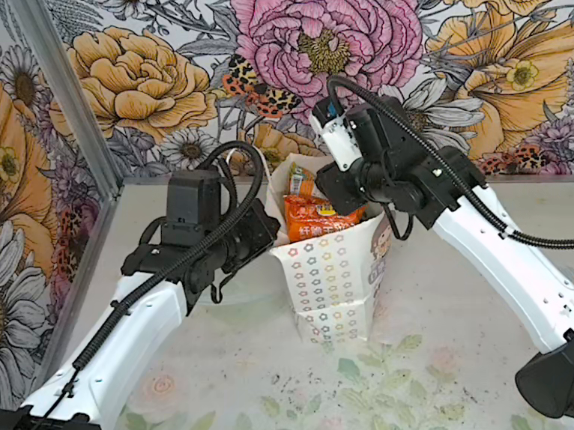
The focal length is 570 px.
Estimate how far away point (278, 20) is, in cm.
99.6
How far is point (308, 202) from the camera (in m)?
0.856
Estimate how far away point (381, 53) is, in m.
1.045
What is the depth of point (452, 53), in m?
1.046
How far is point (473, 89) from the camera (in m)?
1.102
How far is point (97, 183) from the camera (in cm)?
122.9
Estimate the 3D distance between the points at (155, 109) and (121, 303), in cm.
70.6
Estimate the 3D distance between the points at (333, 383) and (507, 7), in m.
0.706
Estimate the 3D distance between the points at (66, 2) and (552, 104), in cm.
90.7
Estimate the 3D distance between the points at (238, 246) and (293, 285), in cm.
14.6
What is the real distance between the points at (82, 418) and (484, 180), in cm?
43.7
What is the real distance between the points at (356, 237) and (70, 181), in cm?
65.2
